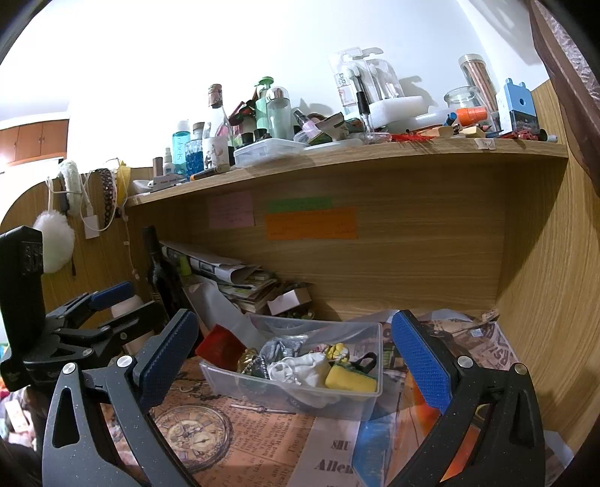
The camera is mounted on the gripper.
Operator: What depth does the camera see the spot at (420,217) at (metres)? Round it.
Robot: 0.39
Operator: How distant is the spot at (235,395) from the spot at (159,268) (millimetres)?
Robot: 280
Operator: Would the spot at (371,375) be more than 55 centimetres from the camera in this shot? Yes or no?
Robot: No
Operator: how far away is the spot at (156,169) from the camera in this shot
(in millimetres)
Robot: 390
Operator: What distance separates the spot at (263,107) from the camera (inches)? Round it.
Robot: 15
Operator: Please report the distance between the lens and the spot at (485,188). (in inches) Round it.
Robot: 12
